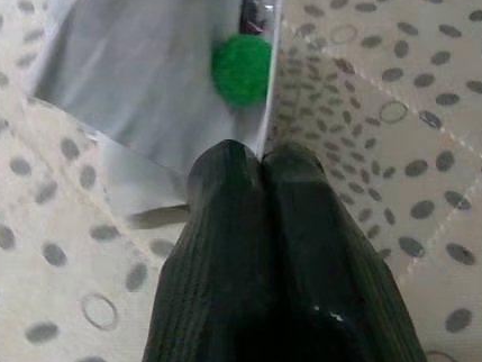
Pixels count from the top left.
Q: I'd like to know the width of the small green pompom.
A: About 0.016 m
